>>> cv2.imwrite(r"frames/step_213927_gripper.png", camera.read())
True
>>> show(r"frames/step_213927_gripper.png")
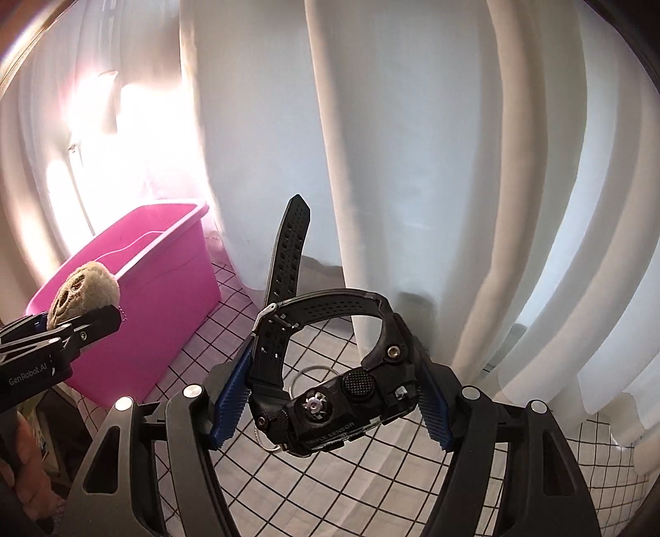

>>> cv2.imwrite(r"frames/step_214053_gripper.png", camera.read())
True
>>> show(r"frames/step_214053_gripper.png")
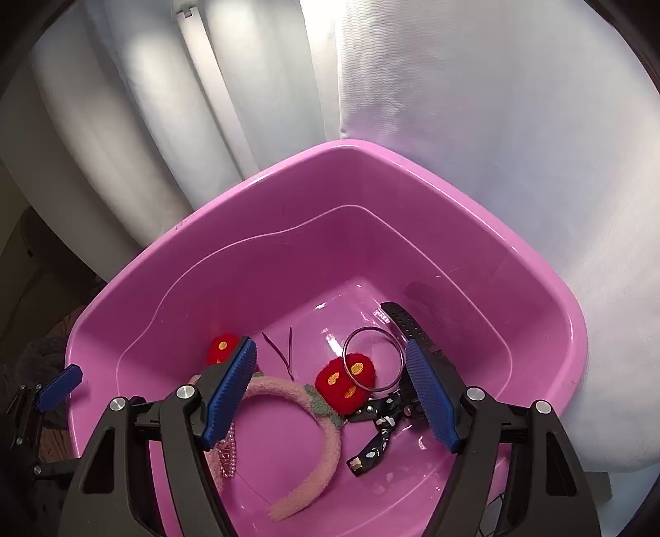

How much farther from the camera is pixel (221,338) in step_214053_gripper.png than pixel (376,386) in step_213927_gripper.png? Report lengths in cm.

18.5 centimetres.

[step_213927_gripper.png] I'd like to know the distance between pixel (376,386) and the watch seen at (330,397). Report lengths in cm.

1.7 centimetres.

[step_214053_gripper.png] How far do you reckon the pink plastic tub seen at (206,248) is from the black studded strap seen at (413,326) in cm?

20.5 centimetres.

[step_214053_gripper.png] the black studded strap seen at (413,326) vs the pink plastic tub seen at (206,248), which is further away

The black studded strap.

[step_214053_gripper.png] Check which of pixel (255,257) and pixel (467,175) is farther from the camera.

Pixel (255,257).

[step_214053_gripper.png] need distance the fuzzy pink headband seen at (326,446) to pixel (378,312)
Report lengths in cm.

16.9 centimetres.

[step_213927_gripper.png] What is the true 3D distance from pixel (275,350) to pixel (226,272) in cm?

45.3 centimetres.

